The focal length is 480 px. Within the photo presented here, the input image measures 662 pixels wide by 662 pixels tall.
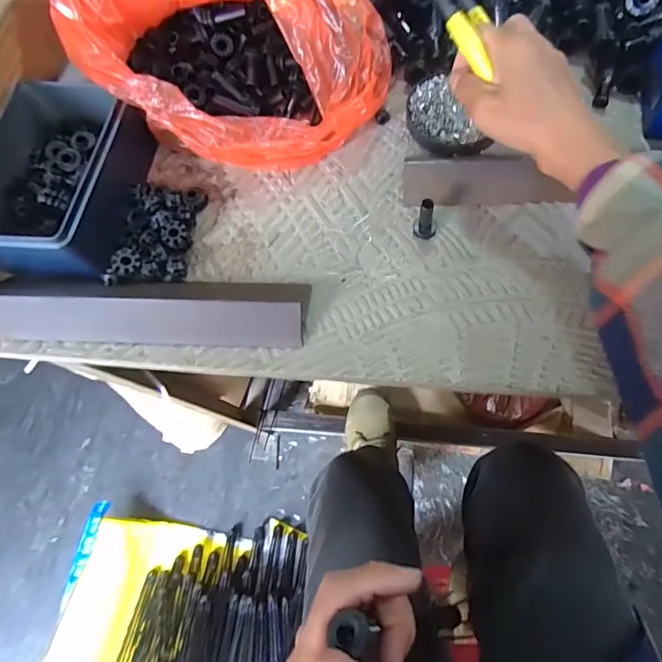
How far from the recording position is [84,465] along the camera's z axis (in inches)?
48.46

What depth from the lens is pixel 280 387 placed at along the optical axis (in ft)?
3.489

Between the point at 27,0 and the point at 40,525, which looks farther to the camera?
the point at 40,525

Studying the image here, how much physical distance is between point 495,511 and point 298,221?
39.7 centimetres

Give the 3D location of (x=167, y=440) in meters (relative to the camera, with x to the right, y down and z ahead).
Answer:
(-0.376, 0.248, 1.198)

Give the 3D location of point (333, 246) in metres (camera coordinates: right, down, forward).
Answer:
(0.003, -0.068, 0.373)

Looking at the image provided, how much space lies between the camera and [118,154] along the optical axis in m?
0.378

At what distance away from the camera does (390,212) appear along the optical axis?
377 millimetres

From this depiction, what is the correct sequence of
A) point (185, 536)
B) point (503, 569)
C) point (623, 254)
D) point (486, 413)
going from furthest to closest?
point (185, 536), point (486, 413), point (503, 569), point (623, 254)

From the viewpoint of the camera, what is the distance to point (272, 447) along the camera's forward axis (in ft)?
3.774

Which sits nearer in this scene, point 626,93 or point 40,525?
point 626,93

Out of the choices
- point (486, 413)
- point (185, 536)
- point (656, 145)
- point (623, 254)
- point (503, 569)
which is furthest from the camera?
point (185, 536)

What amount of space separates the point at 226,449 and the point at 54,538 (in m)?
0.434

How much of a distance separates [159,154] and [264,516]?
34.63 inches

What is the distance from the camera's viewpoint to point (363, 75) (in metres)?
0.374

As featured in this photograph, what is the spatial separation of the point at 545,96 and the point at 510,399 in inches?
30.93

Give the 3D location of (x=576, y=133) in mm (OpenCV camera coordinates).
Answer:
(153, -124, 270)

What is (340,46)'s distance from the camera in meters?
0.384

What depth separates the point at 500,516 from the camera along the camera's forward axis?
54.0 centimetres

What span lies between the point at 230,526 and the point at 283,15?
40.16 inches

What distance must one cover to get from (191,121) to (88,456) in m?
1.092

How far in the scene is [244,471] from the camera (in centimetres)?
113.8

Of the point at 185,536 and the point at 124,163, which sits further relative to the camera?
the point at 185,536
